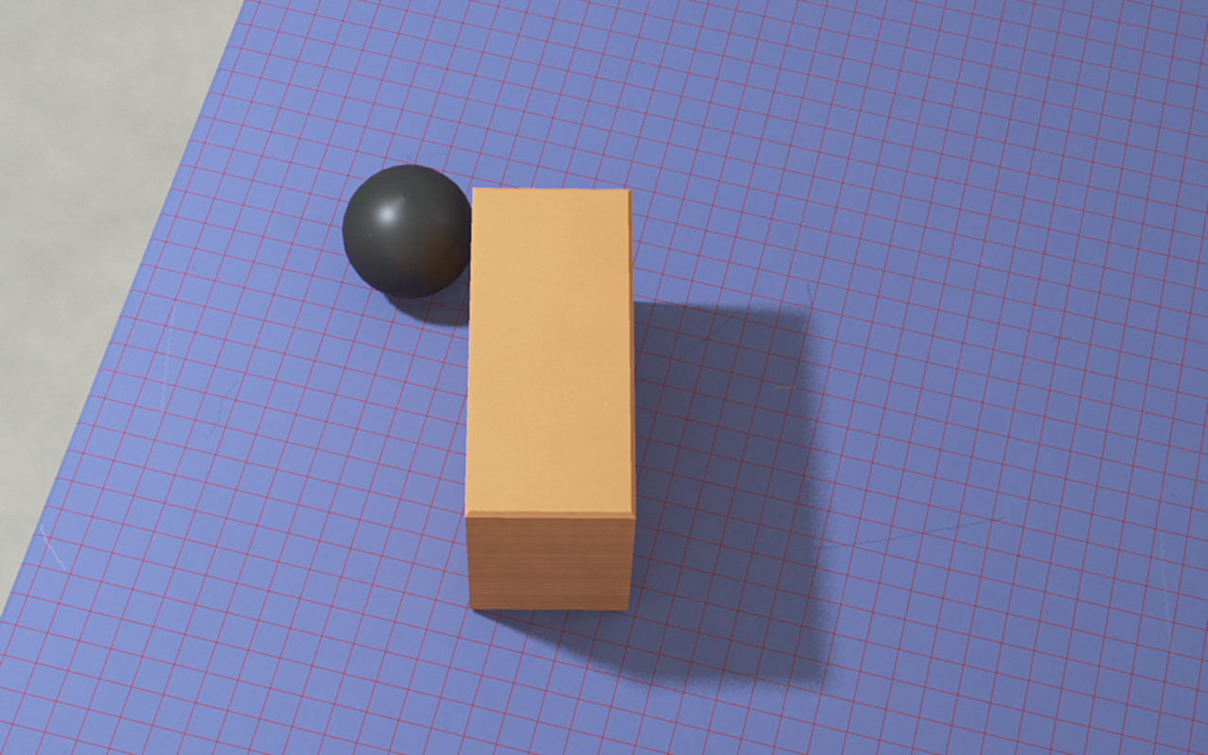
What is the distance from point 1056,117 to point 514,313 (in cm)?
23.4

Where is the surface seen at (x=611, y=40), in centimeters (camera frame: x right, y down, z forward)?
(0.2, -11.9, 89.9)

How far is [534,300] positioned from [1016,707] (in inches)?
7.66

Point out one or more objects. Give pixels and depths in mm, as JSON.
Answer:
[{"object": "ball", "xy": [408, 231], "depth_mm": 812}]

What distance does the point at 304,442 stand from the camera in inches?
32.31

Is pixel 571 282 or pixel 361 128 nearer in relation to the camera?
pixel 571 282

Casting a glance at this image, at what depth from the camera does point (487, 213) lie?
2.562 ft

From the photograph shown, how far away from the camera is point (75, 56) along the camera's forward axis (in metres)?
1.670

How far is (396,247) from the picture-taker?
0.813 metres

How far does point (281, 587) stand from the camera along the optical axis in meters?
0.796

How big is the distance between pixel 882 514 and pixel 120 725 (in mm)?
248

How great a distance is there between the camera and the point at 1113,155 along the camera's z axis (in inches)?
34.70

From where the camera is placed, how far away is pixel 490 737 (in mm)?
775

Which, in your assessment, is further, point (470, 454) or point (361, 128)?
point (361, 128)

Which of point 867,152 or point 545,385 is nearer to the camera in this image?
point 545,385

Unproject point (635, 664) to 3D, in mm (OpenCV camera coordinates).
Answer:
(10, 89, 787)

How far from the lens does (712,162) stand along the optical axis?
876 mm

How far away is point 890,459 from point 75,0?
101.4 cm
